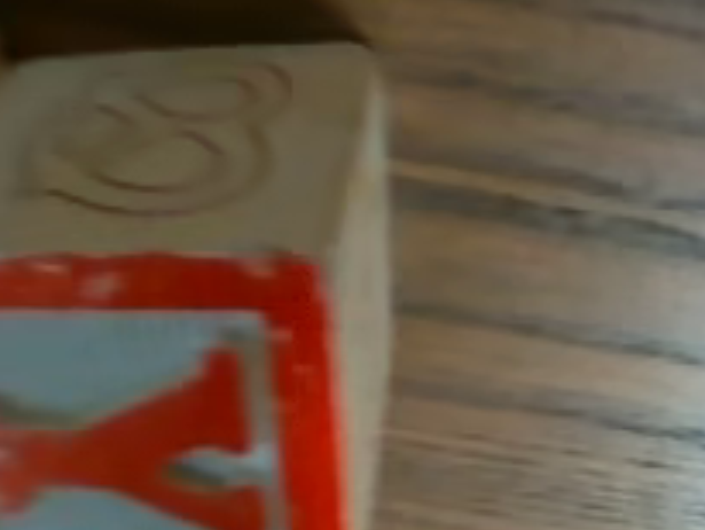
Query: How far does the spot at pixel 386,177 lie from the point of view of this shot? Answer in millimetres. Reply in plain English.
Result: Estimated at 90mm.
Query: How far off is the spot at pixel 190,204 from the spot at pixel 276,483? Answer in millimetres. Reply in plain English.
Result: About 18mm apart.
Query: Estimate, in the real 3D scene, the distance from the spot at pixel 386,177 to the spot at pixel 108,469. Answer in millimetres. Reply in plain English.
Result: approx 34mm
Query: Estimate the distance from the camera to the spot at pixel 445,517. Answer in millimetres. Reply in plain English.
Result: It's about 111mm away.
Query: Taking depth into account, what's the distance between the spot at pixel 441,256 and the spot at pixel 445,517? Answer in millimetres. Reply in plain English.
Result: That's roughly 30mm.
